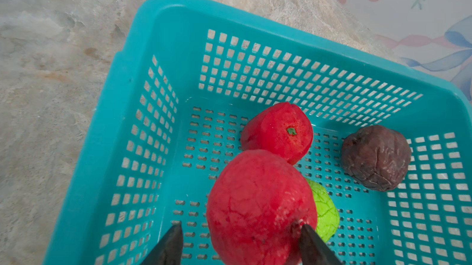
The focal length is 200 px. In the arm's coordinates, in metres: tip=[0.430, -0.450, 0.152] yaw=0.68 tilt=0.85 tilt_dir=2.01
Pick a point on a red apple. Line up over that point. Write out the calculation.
Red apple: pixel (261, 212)
Spot straight below the gripper: (242, 231)
Gap right in the picture ≈ 0.005 m
Gap up in the picture ≈ 0.010 m
Picture right, in the arm's axes = (cos(yaw), sin(yaw)) = (cos(0.68), sin(0.68)) = (0.778, 0.629)
Picture up, in the arm's axes = (-sin(yaw), cos(yaw)) = (-0.629, 0.778)
Move = gap right × picture right + gap up × picture up = 0.005 × (0.778, 0.629) + 0.010 × (-0.629, 0.778) = (-0.002, 0.011) m
Goal = tip + move = (0.430, -0.450) + (-0.002, 0.011) = (0.428, -0.439) m
Length of the move = √((-0.002)² + 0.011²) = 0.011 m
Lined up to begin with (within 0.02 m)? 0.011 < 0.02, so yes
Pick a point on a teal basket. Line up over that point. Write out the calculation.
Teal basket: pixel (237, 14)
Spot straight below the gripper: (242, 231)
Gap right in the picture ≈ 0.002 m
Gap up in the picture ≈ 0.147 m
Picture right, in the arm's axes = (cos(yaw), sin(yaw)) = (cos(0.68), sin(0.68)) = (0.778, 0.629)
Picture up, in the arm's axes = (-sin(yaw), cos(yaw)) = (-0.629, 0.778)
Move = gap right × picture right + gap up × picture up = 0.002 × (0.778, 0.629) + 0.147 × (-0.629, 0.778) = (-0.091, 0.116) m
Goal = tip + move = (0.430, -0.450) + (-0.091, 0.116) = (0.339, -0.334) m
Length of the move = √((-0.091)² + 0.116²) = 0.147 m
Lined up to begin with (within 0.02 m)? 0.147 ≥ 0.02, so no
